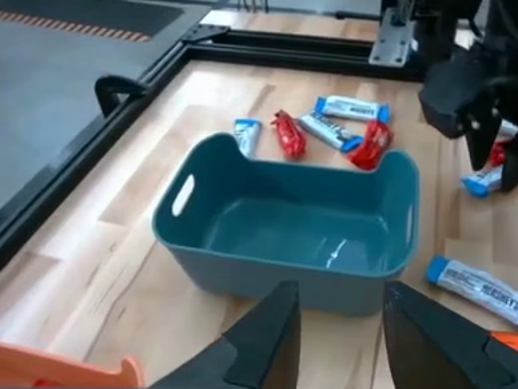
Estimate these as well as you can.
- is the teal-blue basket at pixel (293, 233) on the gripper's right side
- No
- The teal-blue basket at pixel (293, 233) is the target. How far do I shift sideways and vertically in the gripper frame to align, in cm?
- Left by 2.1 cm, down by 9.8 cm
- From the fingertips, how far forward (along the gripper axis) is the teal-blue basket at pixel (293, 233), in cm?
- 29.7 cm
